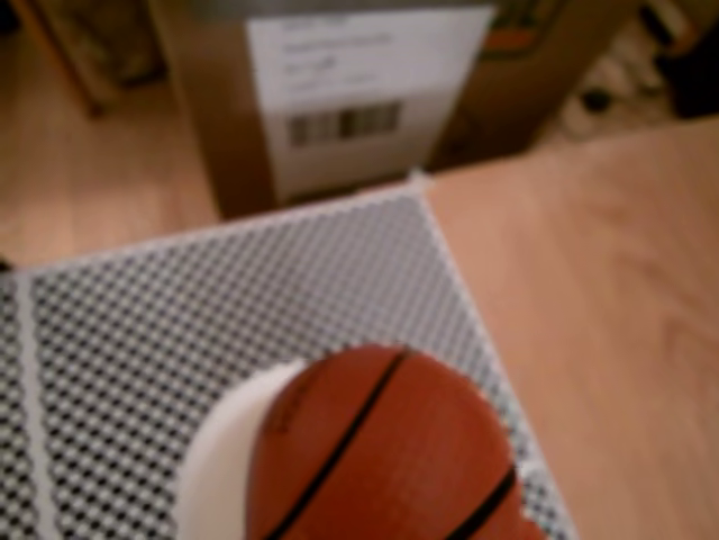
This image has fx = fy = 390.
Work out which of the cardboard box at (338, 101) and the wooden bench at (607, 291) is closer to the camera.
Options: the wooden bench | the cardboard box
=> the wooden bench
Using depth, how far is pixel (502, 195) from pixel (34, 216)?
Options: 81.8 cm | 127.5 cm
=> 81.8 cm
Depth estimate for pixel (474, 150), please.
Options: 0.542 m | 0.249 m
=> 0.542 m
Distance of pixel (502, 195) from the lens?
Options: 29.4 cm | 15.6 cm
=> 29.4 cm
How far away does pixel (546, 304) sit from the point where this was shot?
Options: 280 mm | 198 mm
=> 280 mm
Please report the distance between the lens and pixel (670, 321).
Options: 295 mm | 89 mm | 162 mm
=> 295 mm
